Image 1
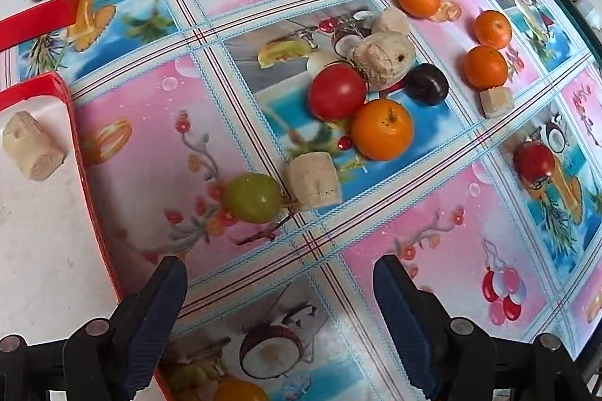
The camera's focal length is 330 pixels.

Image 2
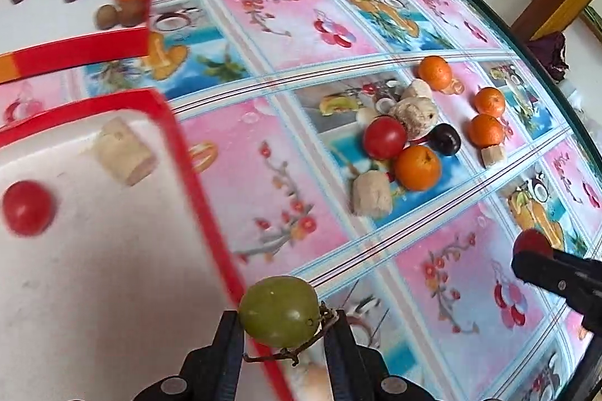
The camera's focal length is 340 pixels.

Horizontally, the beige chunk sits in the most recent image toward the left.
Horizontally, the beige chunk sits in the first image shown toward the left.
